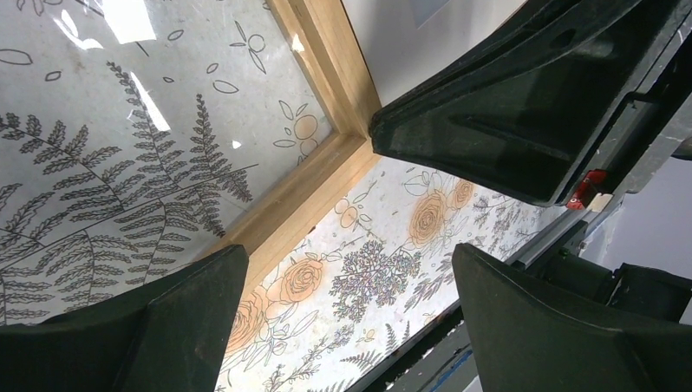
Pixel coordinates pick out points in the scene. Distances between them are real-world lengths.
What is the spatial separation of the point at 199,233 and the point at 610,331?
140 millimetres

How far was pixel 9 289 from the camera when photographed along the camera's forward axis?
0.388 ft

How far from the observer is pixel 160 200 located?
0.139 m

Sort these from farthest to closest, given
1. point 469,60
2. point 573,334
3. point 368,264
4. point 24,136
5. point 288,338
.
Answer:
point 368,264 > point 288,338 > point 469,60 > point 24,136 > point 573,334

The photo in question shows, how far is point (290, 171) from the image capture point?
0.566 ft

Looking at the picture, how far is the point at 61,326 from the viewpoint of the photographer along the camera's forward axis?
6.2 cm

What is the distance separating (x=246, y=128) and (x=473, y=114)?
91 millimetres

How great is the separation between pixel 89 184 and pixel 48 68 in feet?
0.119

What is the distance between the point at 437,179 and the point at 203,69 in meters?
0.169

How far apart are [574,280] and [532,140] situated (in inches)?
14.61

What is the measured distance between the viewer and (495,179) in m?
0.159

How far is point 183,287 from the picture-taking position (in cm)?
9.5

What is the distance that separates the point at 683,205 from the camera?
0.605 metres

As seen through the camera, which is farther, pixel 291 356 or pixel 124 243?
pixel 291 356

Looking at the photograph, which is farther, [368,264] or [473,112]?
[368,264]

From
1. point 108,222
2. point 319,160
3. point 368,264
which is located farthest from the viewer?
point 368,264

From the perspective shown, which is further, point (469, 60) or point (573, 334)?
point (469, 60)

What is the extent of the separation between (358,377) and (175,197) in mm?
199

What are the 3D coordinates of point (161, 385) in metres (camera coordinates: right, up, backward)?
(-0.042, -0.043, -0.085)

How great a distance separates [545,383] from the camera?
78 millimetres

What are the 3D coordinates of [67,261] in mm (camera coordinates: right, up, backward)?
(-93, -22, -126)

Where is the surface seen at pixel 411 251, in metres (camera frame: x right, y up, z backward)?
(0.046, -0.039, -0.262)

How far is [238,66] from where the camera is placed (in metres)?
0.142
